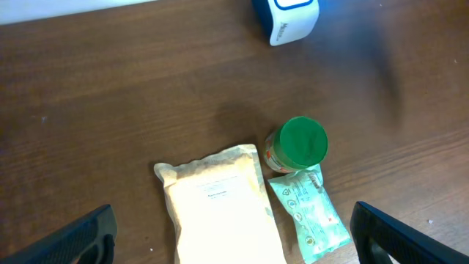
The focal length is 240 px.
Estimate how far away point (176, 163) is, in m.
0.350
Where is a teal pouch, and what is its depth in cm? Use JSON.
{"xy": [323, 235], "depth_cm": 32.1}
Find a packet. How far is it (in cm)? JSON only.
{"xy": [217, 199], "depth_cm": 32.4}
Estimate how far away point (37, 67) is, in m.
0.357
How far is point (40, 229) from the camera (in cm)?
30.2
